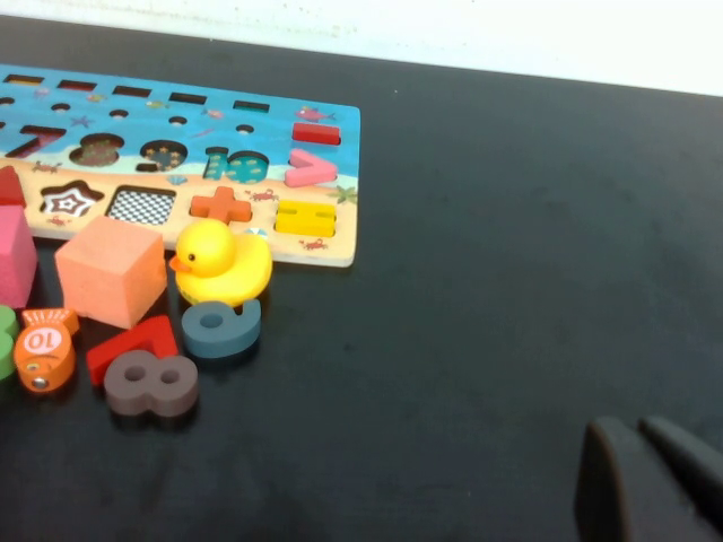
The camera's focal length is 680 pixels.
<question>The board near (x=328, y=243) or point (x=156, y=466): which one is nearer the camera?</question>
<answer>point (x=156, y=466)</answer>
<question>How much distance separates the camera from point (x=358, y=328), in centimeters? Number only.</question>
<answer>30.2</answer>
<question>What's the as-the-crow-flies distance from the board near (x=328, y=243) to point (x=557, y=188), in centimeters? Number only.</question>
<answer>15.8</answer>
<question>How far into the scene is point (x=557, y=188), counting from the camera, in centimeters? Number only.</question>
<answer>41.1</answer>
